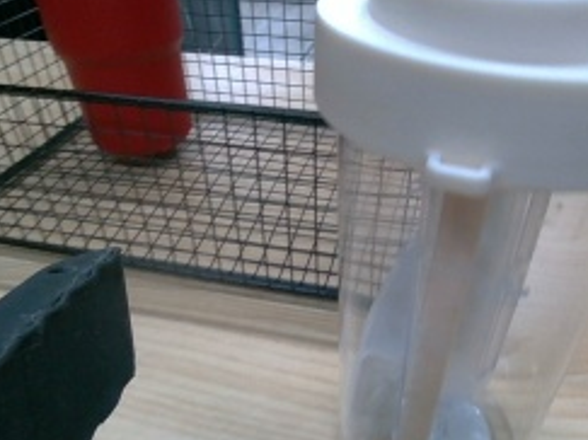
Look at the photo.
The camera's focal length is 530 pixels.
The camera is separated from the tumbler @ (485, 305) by 11.6 cm.
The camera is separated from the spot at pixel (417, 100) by 9.6 cm.
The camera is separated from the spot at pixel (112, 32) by 32.1 cm.
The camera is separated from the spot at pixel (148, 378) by 23.9 cm.
